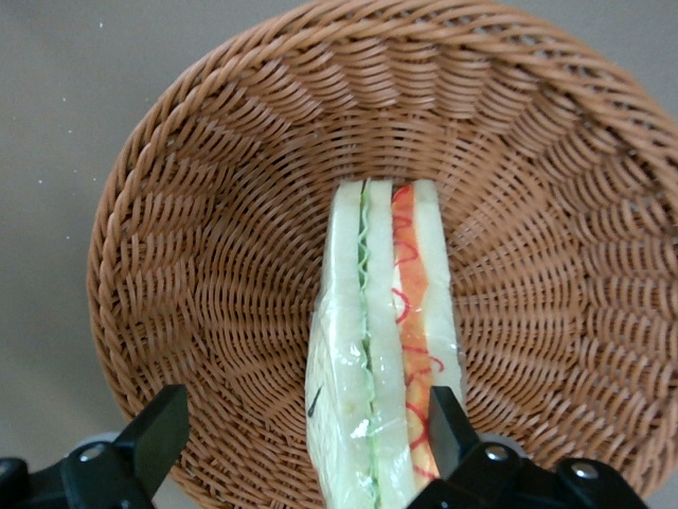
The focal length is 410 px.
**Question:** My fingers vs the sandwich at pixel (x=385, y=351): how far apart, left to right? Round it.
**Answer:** Right by 1 inch.

